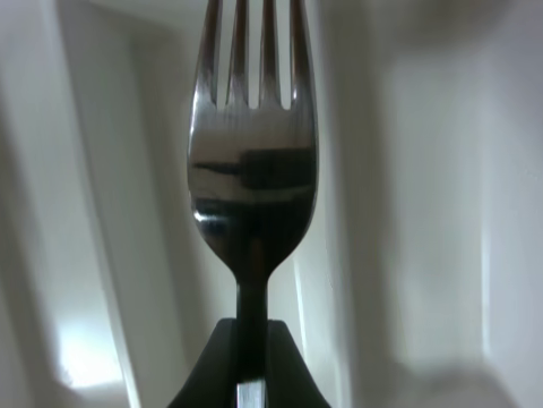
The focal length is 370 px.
Along the camera's viewing axis, pixel <10, 332> is two hundred three millimetres out.
Pixel <18, 308> has a depth from the camera of two hundred six millimetres.
Looking through the camera, pixel <229, 296> is about two hundred fifteen millimetres away.
Pixel <27, 381> has a depth from the camera of two hundred eight millimetres.
The z-distance from the camera to pixel <146, 187> is one hundred ninety-seven millimetres.
The estimated depth of pixel <438, 100> from the camera is one hundred ninety-four millimetres.
From the lens, pixel <285, 274> is about two hundred thirteen millimetres away.
